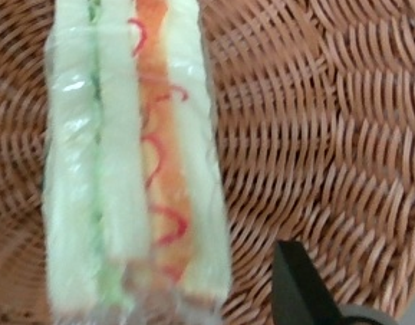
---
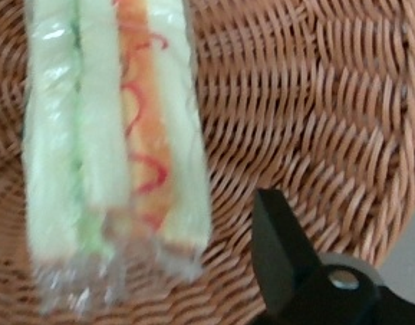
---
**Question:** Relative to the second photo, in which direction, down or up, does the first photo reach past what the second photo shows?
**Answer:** Up.

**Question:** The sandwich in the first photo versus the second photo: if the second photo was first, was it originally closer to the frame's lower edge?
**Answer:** No.

